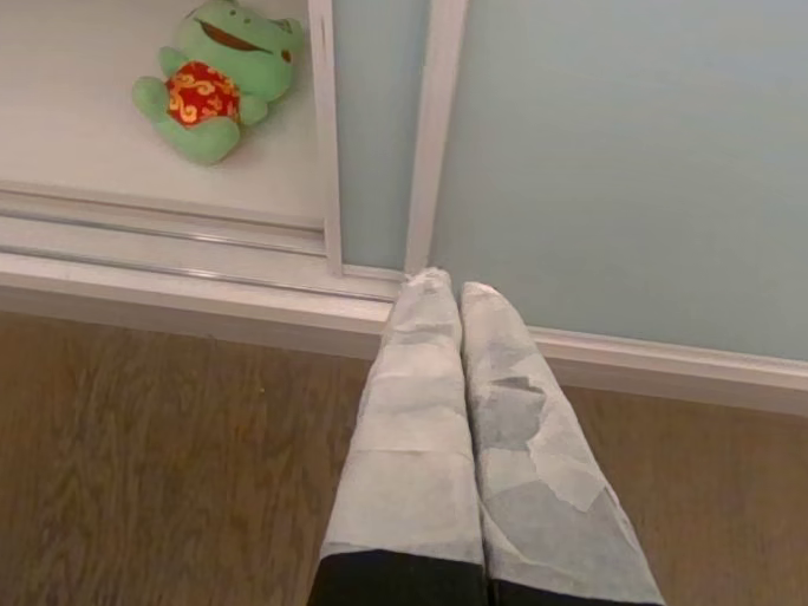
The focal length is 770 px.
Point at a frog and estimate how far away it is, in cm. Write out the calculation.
Location: (228, 58)
Edges: (166, 140), (266, 16)
Apparent span = √((266 − 166)² + (140 − 16)²) = 159 px
Physical span ≈ 15.8 cm
Depth = focal length × physical span ÷ apparent span = 770 × 15.8 ÷ 159 = 76.5 cm
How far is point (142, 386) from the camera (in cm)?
74.5
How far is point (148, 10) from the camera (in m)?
0.85
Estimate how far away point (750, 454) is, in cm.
74.0
